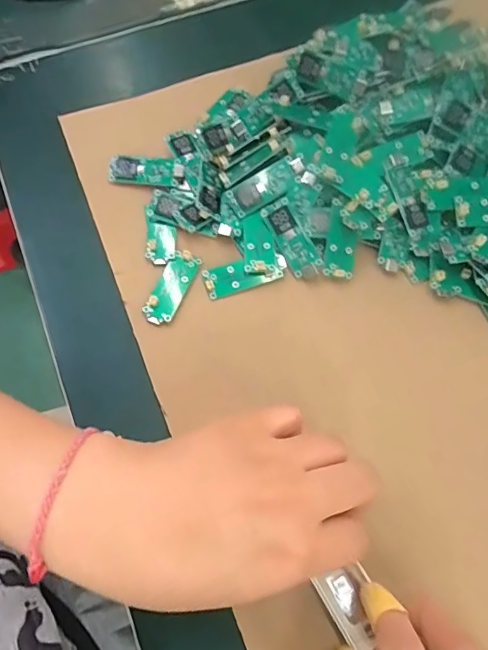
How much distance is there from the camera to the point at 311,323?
0.998ft

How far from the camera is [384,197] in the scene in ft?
0.935

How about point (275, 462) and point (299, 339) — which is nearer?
point (275, 462)

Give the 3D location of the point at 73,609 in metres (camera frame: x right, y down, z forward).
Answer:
(-0.100, 0.167, 0.278)

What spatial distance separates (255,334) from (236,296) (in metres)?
0.029

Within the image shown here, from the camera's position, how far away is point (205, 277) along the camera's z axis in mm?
291

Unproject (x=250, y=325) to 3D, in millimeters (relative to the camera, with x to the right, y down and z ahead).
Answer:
(4, 0, 302)

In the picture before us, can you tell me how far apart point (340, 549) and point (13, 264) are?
3.491 feet

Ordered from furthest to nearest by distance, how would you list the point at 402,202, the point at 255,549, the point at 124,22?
the point at 124,22, the point at 402,202, the point at 255,549

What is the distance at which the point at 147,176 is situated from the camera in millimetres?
317

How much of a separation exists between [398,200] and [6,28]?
1.097 feet

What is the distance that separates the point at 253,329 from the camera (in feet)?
0.995

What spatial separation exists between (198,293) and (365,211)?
11.3 centimetres

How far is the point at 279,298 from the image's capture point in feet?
0.983

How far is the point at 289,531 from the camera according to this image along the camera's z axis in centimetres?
17.6

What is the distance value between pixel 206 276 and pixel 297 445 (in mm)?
128

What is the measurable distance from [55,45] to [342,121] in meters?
0.240

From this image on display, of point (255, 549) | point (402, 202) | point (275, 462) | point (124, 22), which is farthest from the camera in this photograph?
point (124, 22)

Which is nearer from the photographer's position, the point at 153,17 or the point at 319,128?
the point at 319,128

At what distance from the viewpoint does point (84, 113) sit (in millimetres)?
346

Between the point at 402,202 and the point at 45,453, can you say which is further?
the point at 402,202

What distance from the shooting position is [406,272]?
0.299 m

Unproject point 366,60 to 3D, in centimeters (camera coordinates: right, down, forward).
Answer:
(8.0, -17.3, 31.0)
